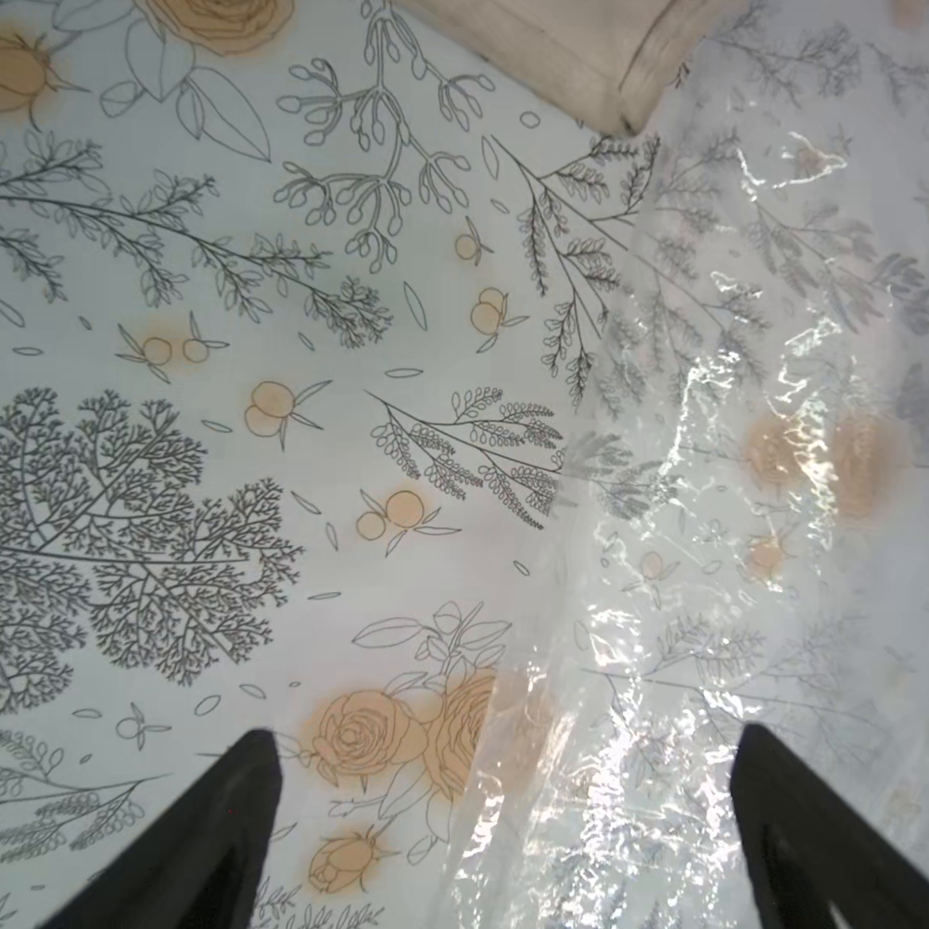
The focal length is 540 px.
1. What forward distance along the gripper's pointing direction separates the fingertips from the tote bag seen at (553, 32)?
approximately 123 millimetres
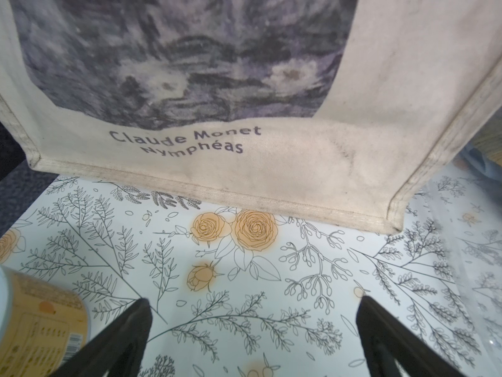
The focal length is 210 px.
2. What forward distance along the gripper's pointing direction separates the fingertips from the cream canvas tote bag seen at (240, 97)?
approximately 53 millimetres
